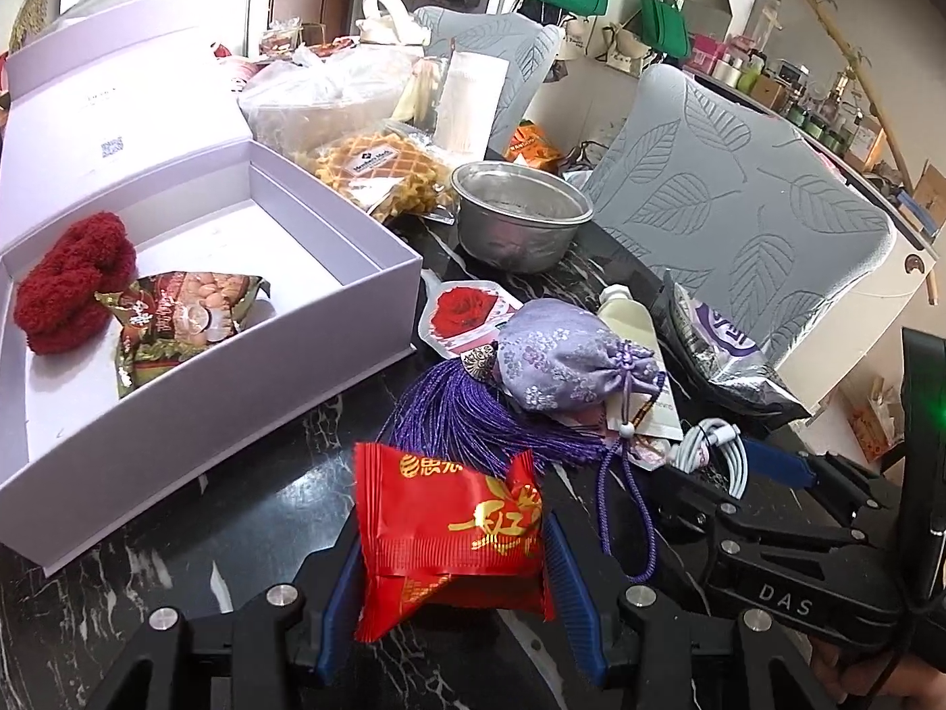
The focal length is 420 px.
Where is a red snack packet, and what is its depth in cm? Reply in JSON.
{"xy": [452, 534], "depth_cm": 9.5}
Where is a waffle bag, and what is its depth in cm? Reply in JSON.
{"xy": [389, 168], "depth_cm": 25.3}
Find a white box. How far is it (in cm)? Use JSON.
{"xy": [317, 333], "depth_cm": 15.4}
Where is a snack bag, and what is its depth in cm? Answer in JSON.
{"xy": [171, 315], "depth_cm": 14.7}
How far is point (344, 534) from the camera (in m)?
0.10
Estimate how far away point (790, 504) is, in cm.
20.0
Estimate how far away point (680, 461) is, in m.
0.18
